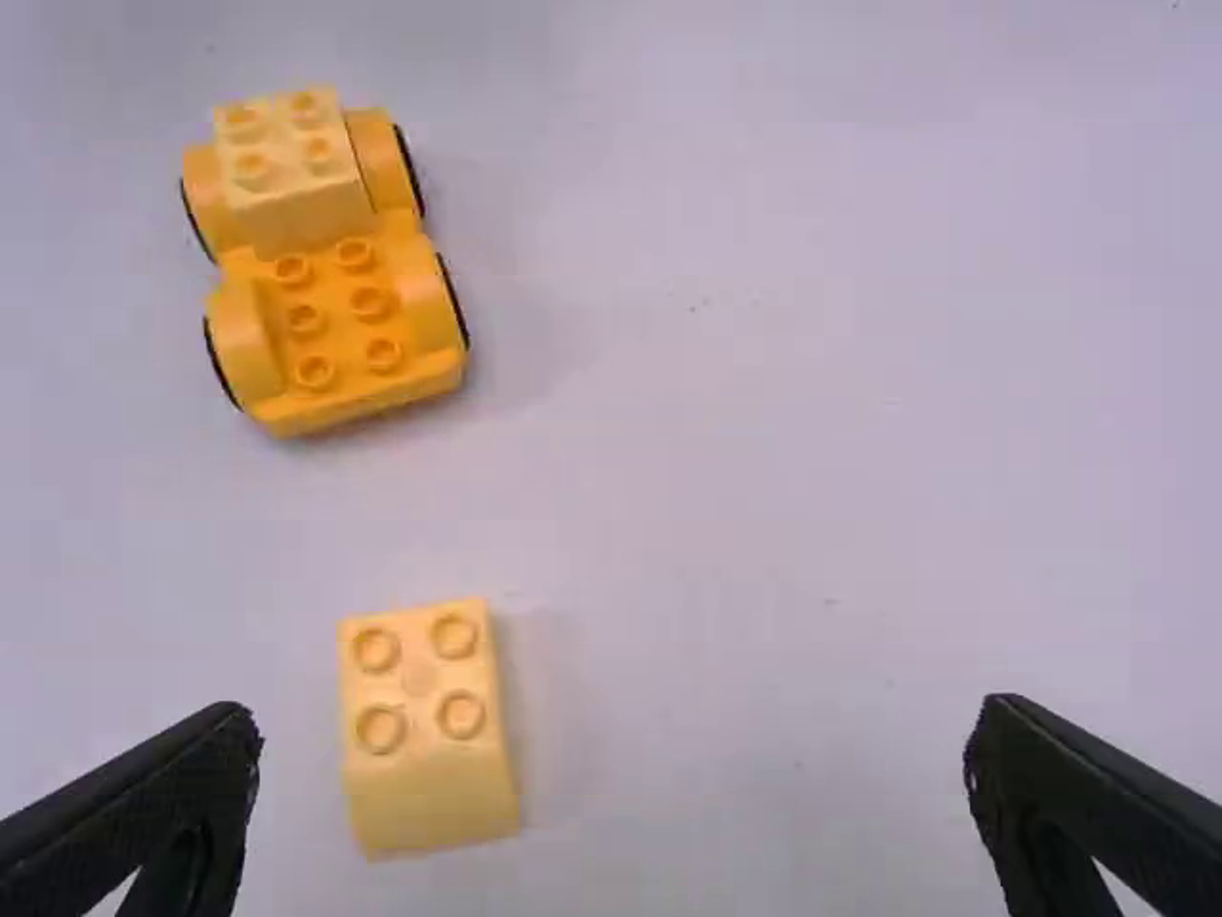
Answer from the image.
1. From this photo, how wide is the yellow block at (340, 333) in centimeters?
5.5 centimetres.
